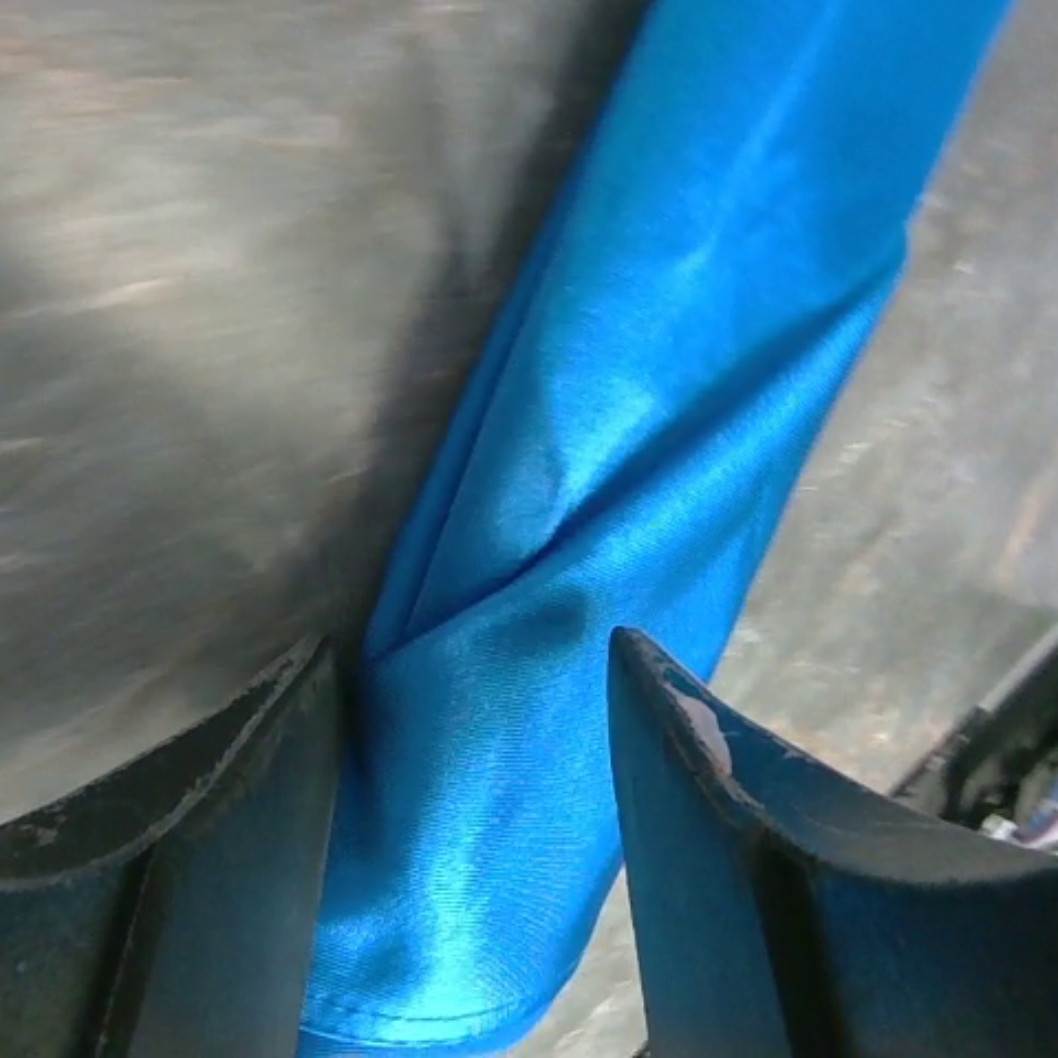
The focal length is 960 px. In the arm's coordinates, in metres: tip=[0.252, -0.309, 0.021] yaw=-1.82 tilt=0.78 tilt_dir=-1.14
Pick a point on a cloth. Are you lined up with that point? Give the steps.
Cloth: at (695, 303)
Going straight down, the gripper lands at: (467, 650)
Error right in the picture ≈ 0.043 m
Error up in the picture ≈ 0.049 m
Picture right, in the arm's axes = (cos(yaw), sin(yaw)) = (cos(-1.82), sin(-1.82)) = (-0.247, -0.969)
Picture up, in the arm's axes = (-sin(yaw), cos(yaw)) = (0.969, -0.247)
Move = error right × picture right + error up × picture up = 0.043 × (-0.247, -0.969) + 0.049 × (0.969, -0.247) = (0.037, -0.054) m
Target = tip + move = (0.252, -0.309) + (0.037, -0.054) = (0.289, -0.363) m
Length of the move = √(0.037² + (-0.054)²) = 0.065 m
Lined up (within 0.02 m)? 0.065 ≥ 0.02, so no
